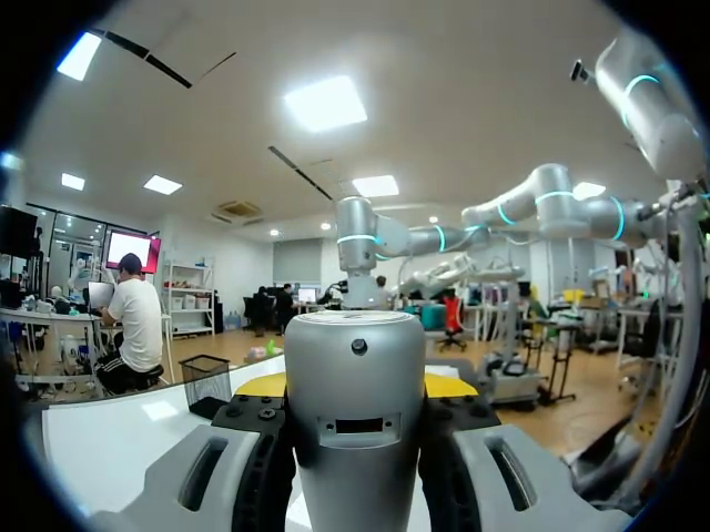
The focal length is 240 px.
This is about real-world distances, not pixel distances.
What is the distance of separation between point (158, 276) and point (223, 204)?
6.573 ft

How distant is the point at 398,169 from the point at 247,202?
2693mm

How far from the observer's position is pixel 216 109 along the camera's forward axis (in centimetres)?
147.5

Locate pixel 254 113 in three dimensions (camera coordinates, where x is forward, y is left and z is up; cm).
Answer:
(167.7, 100.7, 152.6)

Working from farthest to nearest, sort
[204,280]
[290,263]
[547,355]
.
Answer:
[290,263], [204,280], [547,355]

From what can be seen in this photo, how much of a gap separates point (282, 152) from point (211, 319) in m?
3.882

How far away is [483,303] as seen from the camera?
4345 mm

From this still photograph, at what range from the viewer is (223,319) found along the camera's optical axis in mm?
4755

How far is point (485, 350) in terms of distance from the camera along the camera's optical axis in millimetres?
3385

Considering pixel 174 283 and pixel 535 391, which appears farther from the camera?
pixel 174 283

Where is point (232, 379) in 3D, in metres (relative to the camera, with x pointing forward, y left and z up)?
(0.493, 0.328, -0.270)

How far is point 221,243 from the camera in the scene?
4814 mm

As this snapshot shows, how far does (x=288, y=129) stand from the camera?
1.996m

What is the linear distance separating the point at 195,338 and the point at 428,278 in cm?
441.5

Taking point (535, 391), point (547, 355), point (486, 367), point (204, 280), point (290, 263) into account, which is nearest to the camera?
point (535, 391)

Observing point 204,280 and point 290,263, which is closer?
point 204,280

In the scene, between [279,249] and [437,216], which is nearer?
[437,216]

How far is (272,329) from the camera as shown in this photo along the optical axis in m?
5.336

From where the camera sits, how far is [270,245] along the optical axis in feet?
20.217

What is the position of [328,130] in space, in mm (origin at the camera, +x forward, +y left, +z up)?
(2088, 329, 1491)

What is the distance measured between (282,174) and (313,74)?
1782 millimetres

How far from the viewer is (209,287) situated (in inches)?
176.13

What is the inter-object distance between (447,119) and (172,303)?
524.2 cm
